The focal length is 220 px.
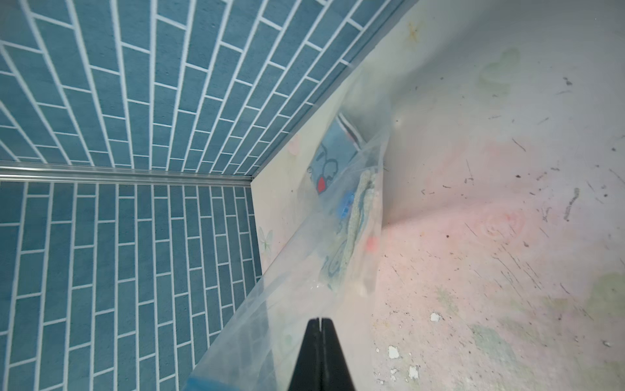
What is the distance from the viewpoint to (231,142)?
617 millimetres

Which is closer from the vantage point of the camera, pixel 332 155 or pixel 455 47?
pixel 455 47

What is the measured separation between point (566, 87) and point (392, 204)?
0.687 ft

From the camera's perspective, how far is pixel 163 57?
1.156 feet

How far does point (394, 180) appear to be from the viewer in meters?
0.346

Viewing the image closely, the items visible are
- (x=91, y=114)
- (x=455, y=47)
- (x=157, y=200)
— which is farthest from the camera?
(x=157, y=200)

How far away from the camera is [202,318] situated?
2.137ft

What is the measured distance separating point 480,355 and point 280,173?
0.535m

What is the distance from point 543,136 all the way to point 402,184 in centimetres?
15.5

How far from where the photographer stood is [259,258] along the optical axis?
2.644 feet

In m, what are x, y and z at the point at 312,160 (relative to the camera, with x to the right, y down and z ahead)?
(-0.005, -0.090, 0.512)

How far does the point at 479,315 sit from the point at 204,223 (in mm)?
736

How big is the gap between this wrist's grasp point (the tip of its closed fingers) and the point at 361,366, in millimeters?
384

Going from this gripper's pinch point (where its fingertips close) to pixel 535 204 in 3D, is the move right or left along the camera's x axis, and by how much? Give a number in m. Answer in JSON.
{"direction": "right", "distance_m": 0.220}

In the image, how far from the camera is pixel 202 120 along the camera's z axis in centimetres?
50.4

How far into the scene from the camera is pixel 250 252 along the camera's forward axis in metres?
0.791

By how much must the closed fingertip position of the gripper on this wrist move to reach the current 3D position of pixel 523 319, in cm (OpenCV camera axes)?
(21.6, 6.2, 13.2)

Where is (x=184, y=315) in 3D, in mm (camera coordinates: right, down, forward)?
(-375, 302, 627)

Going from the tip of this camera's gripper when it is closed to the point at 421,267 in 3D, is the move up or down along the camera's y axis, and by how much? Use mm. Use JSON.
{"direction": "down", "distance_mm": 36}

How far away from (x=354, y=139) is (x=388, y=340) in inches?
12.87

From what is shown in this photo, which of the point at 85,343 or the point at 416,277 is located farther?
the point at 85,343

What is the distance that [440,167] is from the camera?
11.46 inches

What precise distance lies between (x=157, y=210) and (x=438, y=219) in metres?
0.743

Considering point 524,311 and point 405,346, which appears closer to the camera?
point 524,311

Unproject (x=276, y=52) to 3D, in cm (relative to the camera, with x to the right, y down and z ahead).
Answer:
(-6.8, -24.5, 38.4)

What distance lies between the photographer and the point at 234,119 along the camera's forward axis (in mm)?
528

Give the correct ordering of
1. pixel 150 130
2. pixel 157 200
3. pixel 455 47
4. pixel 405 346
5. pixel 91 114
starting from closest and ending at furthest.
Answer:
pixel 455 47 < pixel 405 346 < pixel 91 114 < pixel 150 130 < pixel 157 200
